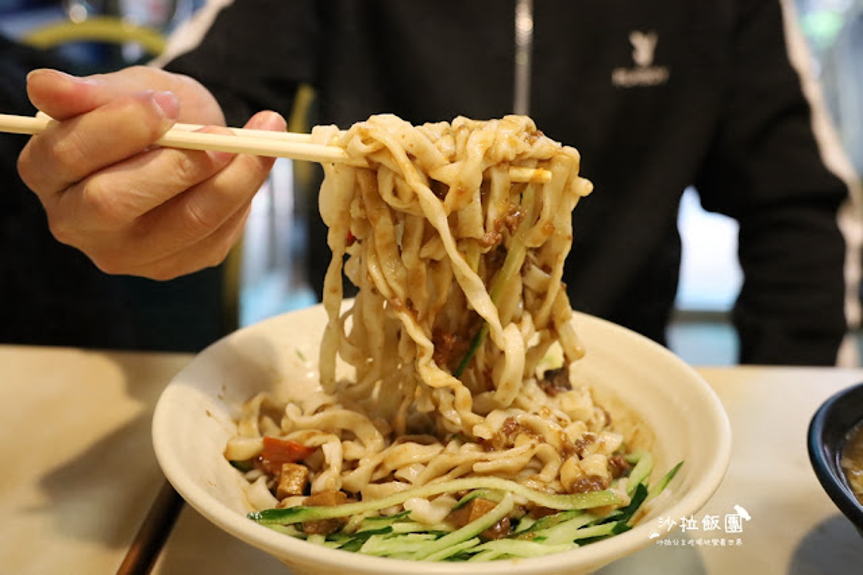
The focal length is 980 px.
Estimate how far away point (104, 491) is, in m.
0.338
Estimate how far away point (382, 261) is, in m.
0.325
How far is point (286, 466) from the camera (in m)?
0.329
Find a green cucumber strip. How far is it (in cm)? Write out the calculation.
Position in the image: (435, 490)
Opposite edges: (249, 514), (611, 490)
Apparent span = sqrt((611 - 249)^2 + (514 - 490)^2) = 363 px
True span: about 11.3 cm
Depth = focal length * true span / apparent span = 980 * 11.3 / 363 = 30.5 cm
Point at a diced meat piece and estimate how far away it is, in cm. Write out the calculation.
Position in the image: (476, 514)
Opposite edges: (454, 510), (509, 528)
Apparent span = sqrt((509 - 454)^2 + (528 - 510)^2) = 58 px
True span: about 1.8 cm
Depth = focal length * true span / apparent span = 980 * 1.8 / 58 = 30.4 cm
